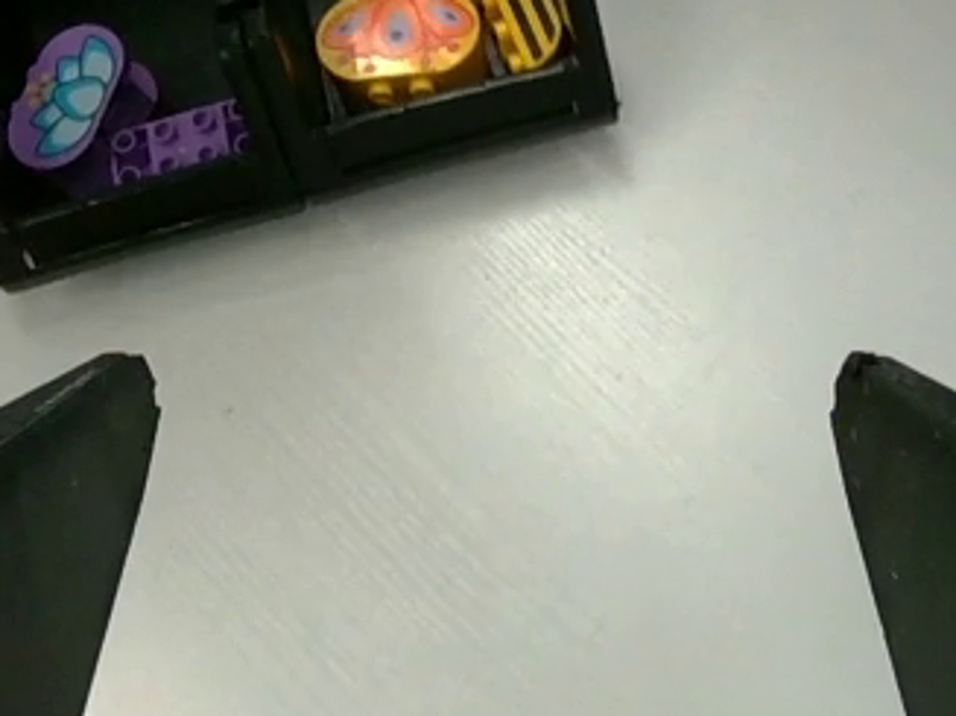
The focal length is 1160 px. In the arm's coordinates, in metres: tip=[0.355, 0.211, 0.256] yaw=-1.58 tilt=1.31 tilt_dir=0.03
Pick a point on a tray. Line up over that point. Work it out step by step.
Tray: pixel (296, 188)
Going straight down, the gripper lands at: (587, 617)
Offset right in the image: about -0.099 m
Offset up in the image: about 0.146 m
Image right, in the arm's axes = (cos(yaw), sin(yaw)) = (cos(-1.58), sin(-1.58)) = (-0.009, -1.000)
Image up, in the arm's axes = (-sin(yaw), cos(yaw)) = (1.000, -0.009)
Move = offset right * image right + offset up * image up = -0.099 * (-0.009, -1.000) + 0.146 * (1.000, -0.009) = (0.147, 0.098) m
New position = tip + move = (0.355, 0.211) + (0.147, 0.098) = (0.502, 0.309) m
Distance to move = sqrt(0.147^2 + 0.098^2) = 0.177 m
Lined up to begin with (within 0.02 m)? 0.177 >= 0.02, so no
